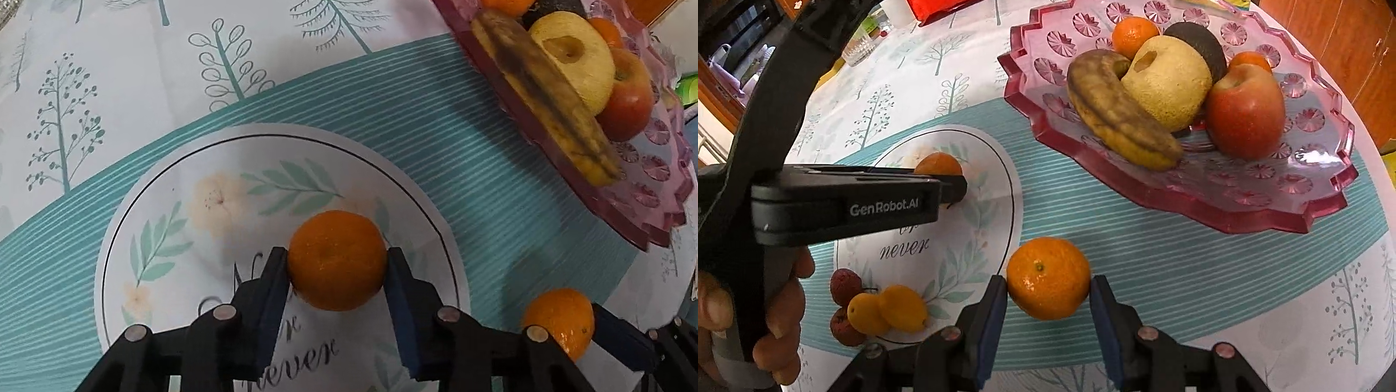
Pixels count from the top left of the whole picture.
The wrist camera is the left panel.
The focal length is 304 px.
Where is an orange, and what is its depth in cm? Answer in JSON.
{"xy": [337, 260], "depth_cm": 10.4}
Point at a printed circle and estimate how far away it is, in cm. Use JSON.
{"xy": [161, 191], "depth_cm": 14.2}
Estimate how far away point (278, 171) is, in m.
0.149
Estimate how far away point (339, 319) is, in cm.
13.3
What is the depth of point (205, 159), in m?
0.148
